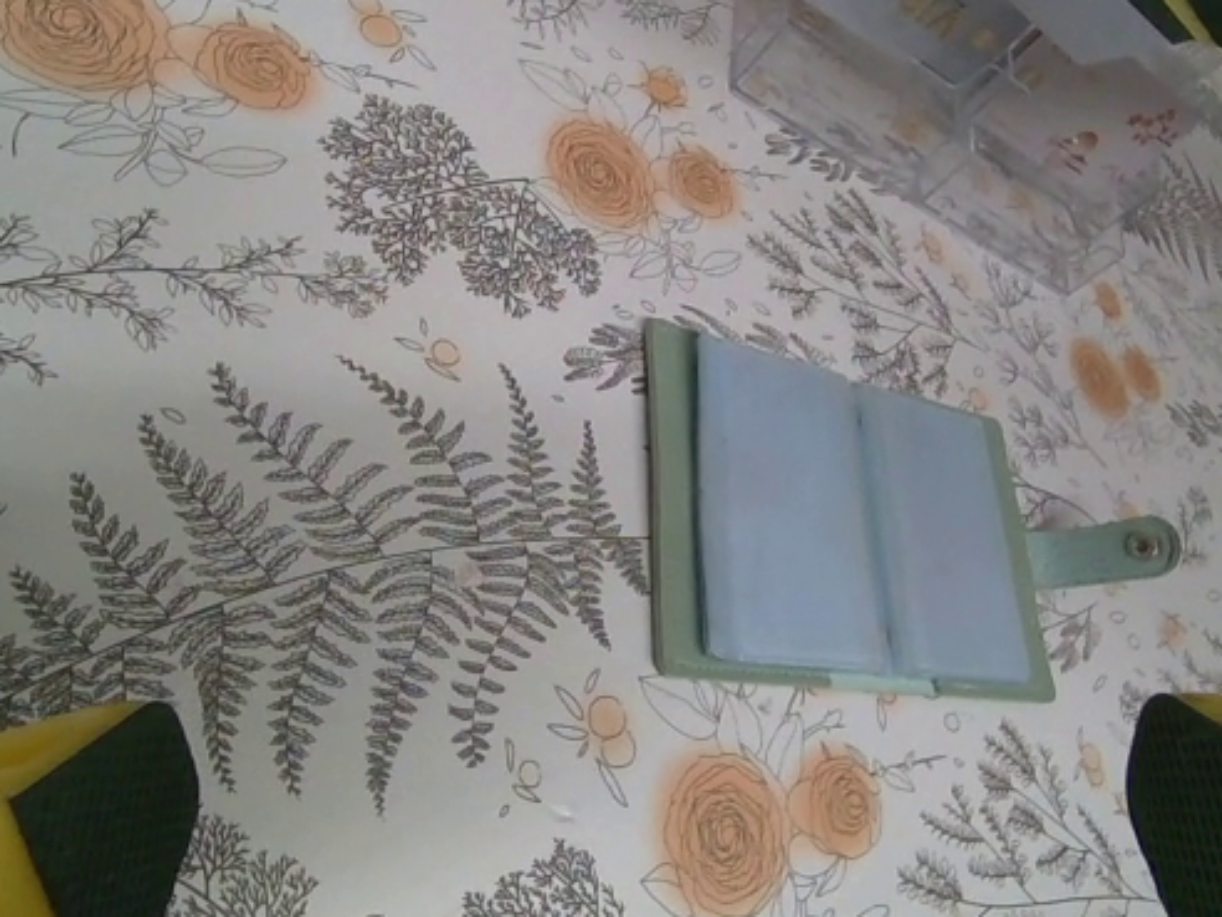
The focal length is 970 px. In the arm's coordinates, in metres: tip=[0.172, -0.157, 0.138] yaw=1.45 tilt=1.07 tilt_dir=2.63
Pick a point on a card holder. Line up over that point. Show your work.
Card holder: at (855, 513)
Going straight down, the gripper lands at: (286, 827)
Gap right in the picture ≈ 0.156 m
Gap up in the picture ≈ 0.092 m
Picture right, in the arm's axes = (cos(yaw), sin(yaw)) = (cos(1.45), sin(1.45)) = (0.121, 0.993)
Picture up, in the arm's axes = (-sin(yaw), cos(yaw)) = (-0.993, 0.121)
Move = gap right × picture right + gap up × picture up = 0.156 × (0.121, 0.993) + 0.092 × (-0.993, 0.121) = (-0.072, 0.166) m
New position = tip + move = (0.172, -0.157) + (-0.072, 0.166) = (0.100, 0.009) m
Distance to move = √((-0.072)² + 0.166²) = 0.181 m
Already lined up (within 0.02 m)? 0.181 ≥ 0.02, so no
